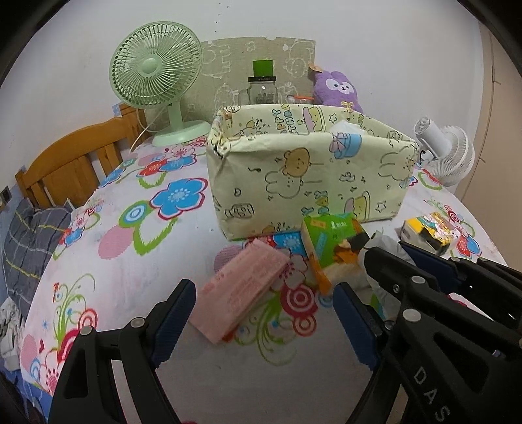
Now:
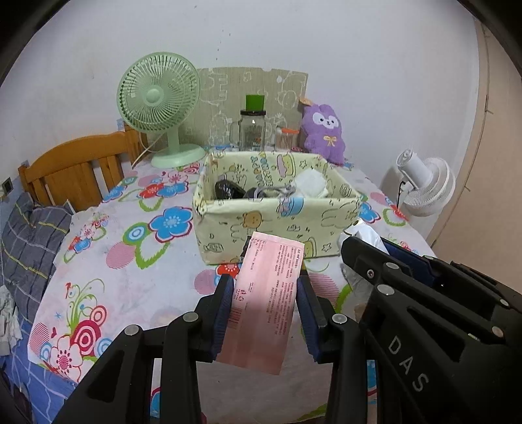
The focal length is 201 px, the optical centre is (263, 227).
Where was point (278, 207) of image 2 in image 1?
[332, 144]
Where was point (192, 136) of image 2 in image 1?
[195, 113]
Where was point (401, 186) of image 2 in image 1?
[422, 155]
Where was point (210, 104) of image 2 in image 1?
[213, 77]
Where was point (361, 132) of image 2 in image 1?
[375, 101]
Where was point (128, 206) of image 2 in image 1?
[126, 186]
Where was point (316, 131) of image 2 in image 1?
[332, 96]
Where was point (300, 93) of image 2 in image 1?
[309, 61]
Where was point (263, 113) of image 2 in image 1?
[273, 78]
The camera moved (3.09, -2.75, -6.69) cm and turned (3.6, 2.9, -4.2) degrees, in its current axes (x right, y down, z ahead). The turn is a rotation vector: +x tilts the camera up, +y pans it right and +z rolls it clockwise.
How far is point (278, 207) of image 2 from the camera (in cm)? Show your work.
Same point in image 1: (332, 144)
Lens distortion: too large to triangulate
Depth by eye ~ 20.2 cm
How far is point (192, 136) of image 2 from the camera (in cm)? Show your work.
Same point in image 1: (195, 113)
Lens distortion: too large to triangulate
Depth by eye ~ 62.1 cm
